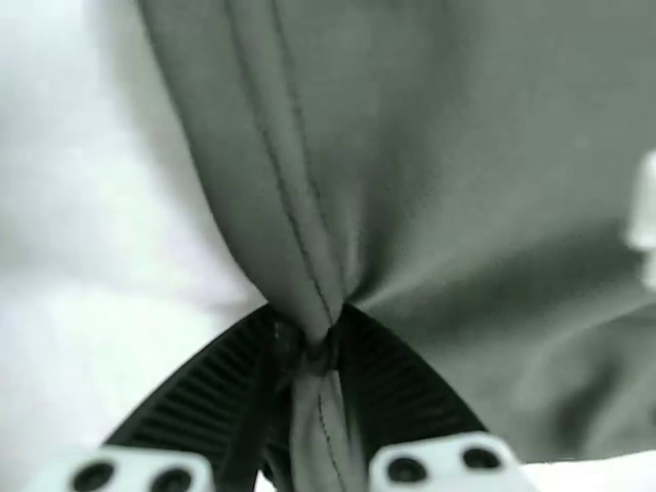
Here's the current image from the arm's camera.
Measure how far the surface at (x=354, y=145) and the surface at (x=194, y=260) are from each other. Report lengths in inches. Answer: Around 2.0 in.
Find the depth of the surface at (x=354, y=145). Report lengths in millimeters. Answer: Around 116 mm.
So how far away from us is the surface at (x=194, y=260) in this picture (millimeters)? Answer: Around 119 mm.
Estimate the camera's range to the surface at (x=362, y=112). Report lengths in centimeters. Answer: Around 11.3 cm.
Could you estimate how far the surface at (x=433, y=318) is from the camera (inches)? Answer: Around 5.4 in.
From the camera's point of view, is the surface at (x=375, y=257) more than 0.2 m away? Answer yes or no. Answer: No.
